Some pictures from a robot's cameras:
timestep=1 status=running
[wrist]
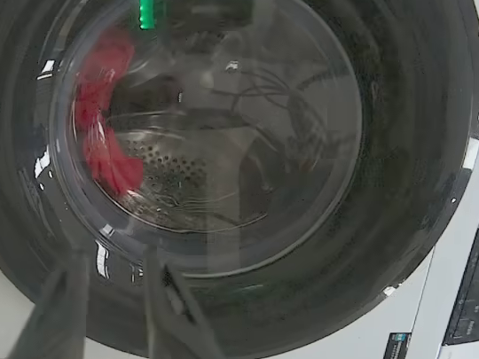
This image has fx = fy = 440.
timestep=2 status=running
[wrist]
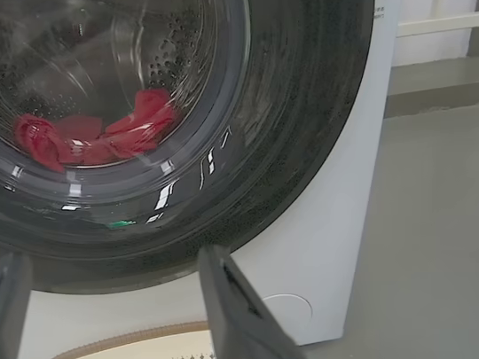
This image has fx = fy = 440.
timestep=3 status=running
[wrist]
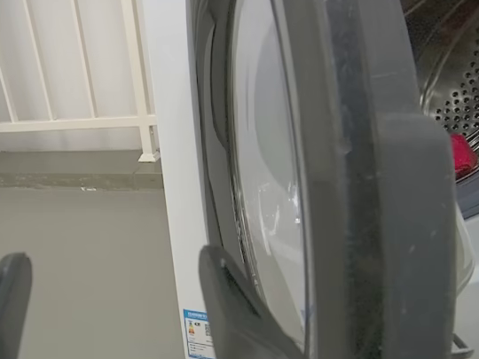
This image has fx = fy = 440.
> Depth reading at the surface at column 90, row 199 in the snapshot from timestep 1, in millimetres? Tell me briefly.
Approximately 439 mm.
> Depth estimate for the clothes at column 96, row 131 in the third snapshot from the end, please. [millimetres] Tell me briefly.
About 452 mm from the camera.
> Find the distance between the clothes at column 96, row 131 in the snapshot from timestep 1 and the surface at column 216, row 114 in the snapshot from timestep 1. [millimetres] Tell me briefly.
Close to 130 mm.
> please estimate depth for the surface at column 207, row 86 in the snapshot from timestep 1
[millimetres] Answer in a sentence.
I'd say 442 mm.
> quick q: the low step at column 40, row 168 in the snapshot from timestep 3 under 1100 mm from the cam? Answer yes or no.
no
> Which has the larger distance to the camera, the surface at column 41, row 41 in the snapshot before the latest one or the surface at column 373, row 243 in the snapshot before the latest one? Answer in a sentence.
It's the surface at column 373, row 243 in the snapshot before the latest one.
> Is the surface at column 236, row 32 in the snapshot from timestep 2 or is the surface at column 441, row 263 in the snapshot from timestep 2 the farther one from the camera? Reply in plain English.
The surface at column 441, row 263 in the snapshot from timestep 2, by depth.
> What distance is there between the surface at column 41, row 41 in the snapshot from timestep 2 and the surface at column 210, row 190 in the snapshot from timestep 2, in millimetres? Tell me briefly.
217 mm or so.
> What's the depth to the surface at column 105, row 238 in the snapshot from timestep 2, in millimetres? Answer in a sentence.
Its depth is about 396 mm.
